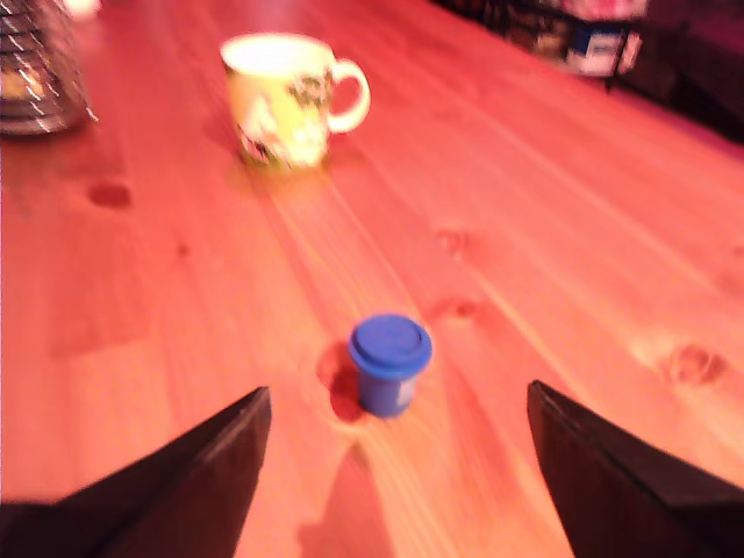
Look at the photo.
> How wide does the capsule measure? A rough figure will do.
Roughly 3 centimetres
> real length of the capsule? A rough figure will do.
Roughly 5 centimetres
